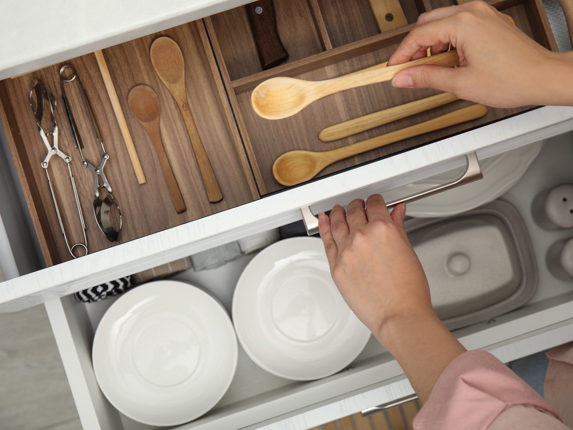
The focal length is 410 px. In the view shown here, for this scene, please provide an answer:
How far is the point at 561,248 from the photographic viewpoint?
865mm

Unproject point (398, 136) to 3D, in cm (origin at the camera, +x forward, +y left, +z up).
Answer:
(67, -18, 13)

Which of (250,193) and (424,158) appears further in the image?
(250,193)

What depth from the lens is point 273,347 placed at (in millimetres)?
792

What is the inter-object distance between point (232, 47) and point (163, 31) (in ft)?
0.38

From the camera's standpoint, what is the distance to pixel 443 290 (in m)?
0.84

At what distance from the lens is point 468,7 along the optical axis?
51 cm

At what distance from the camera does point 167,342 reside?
0.80m

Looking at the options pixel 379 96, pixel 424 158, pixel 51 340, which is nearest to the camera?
pixel 424 158

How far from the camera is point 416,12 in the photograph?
70 centimetres

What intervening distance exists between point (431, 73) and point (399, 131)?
0.51 ft

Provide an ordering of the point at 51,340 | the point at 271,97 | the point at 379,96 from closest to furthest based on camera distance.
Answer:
the point at 271,97 < the point at 379,96 < the point at 51,340

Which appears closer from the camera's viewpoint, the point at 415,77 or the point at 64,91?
the point at 415,77

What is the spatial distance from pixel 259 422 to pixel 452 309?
441mm

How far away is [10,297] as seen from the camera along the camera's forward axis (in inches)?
20.1

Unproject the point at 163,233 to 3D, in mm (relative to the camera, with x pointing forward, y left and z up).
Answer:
(504, 150, -23)

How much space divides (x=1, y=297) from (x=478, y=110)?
0.73 m

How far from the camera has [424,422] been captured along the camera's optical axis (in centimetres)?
37

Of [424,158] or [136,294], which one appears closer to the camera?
[424,158]

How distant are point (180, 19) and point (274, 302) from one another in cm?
53

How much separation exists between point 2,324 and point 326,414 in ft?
3.27

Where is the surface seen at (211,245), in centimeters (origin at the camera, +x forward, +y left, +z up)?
(66, 12, -5)

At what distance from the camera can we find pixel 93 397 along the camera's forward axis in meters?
0.73
